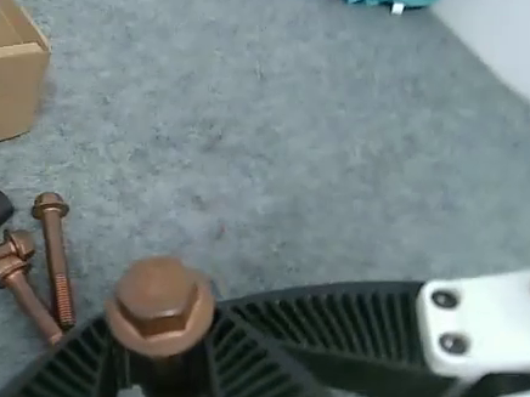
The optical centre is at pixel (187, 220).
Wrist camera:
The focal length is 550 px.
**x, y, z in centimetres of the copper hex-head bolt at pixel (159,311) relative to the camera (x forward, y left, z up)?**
(10.5, 0.5, -1.7)

